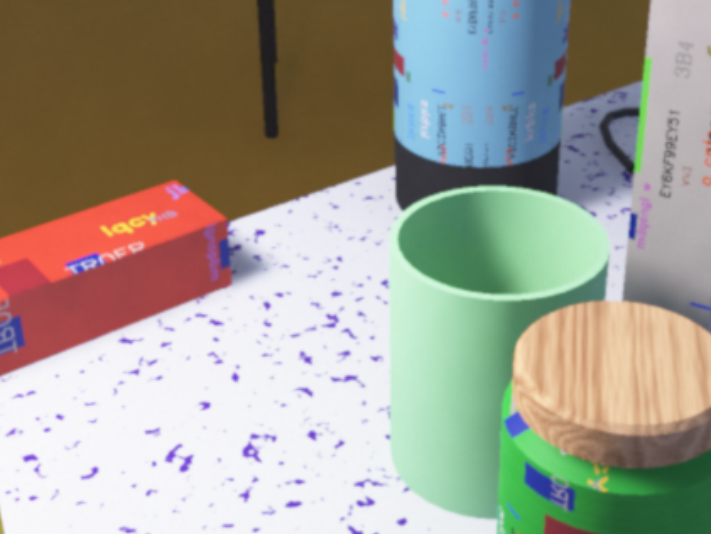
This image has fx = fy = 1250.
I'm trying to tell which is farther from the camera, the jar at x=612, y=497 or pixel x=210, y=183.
pixel x=210, y=183
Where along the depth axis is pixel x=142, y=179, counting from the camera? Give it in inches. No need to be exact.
93 inches
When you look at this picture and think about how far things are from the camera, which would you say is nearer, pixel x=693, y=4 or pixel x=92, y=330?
pixel x=693, y=4
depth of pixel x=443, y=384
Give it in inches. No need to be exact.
18 inches
